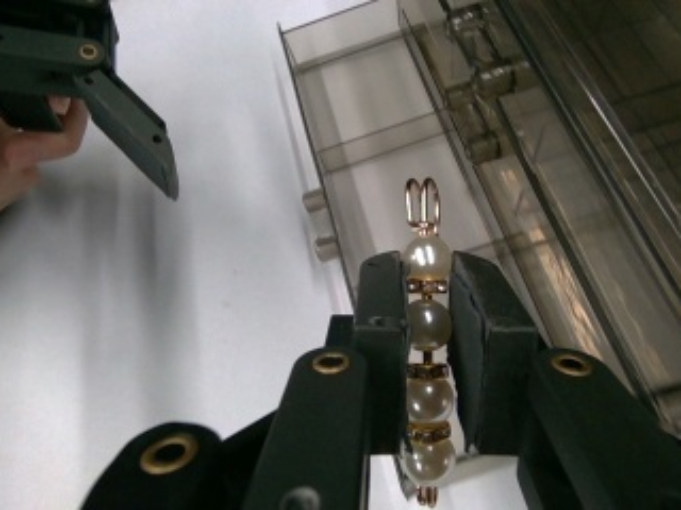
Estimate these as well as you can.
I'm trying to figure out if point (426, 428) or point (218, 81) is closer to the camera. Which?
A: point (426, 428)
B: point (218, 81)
A
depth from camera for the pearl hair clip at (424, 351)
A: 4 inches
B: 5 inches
A
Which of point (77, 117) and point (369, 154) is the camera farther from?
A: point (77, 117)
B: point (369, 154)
B
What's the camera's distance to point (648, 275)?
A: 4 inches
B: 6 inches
A
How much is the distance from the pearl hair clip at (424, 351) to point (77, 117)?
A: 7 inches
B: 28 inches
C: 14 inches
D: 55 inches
A
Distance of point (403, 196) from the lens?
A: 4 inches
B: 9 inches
B
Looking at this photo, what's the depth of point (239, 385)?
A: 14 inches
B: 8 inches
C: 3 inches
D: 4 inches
B
